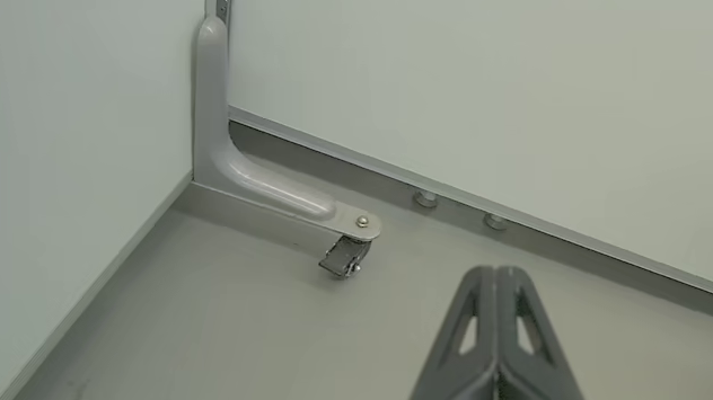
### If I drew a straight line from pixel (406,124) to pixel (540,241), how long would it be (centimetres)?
30.1 cm

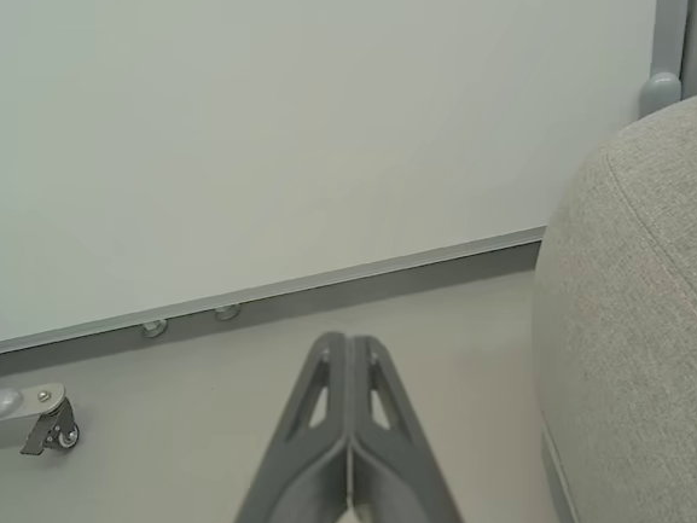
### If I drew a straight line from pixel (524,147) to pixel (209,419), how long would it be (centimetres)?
48.9 cm

